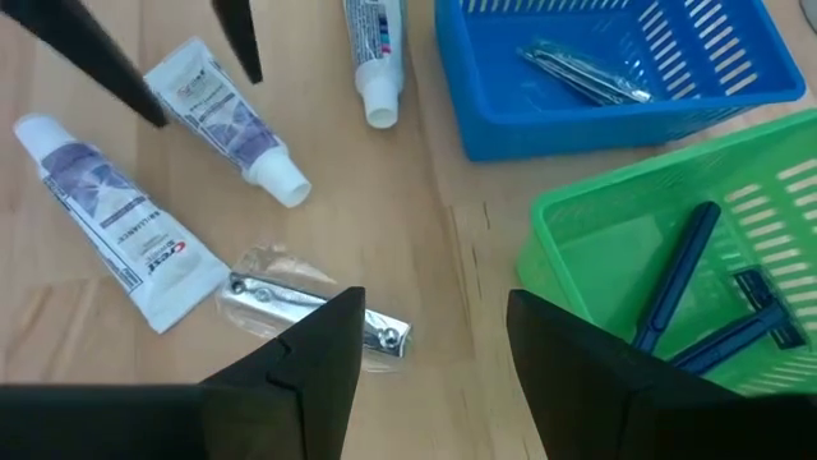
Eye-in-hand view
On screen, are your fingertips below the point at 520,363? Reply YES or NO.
NO
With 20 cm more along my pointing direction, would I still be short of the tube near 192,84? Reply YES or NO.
NO
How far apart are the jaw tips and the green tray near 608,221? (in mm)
Approx. 127 mm
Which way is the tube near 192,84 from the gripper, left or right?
Left
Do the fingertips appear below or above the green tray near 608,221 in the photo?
Below
